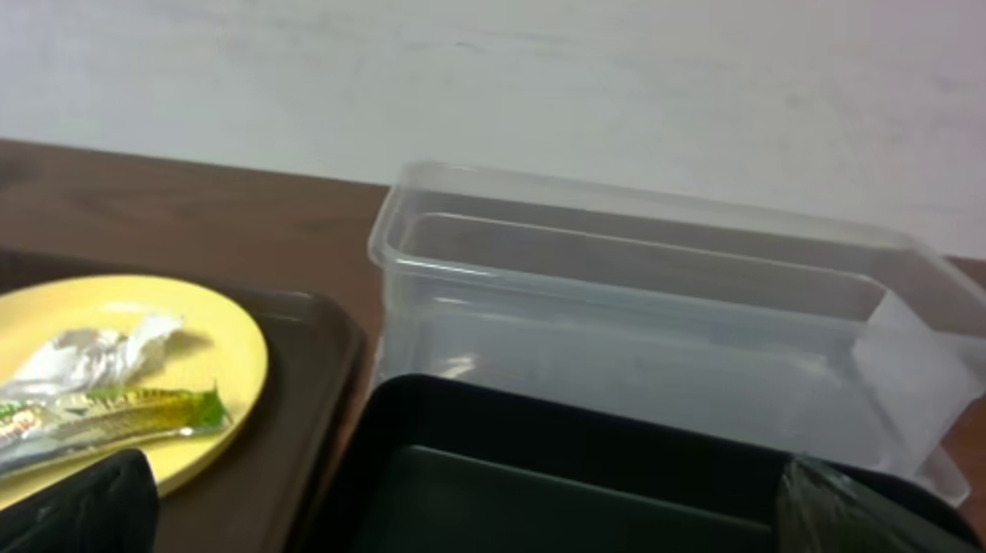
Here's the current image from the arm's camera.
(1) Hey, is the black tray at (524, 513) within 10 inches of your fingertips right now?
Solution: Yes
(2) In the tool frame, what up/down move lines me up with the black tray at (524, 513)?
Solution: 6.1 inches down
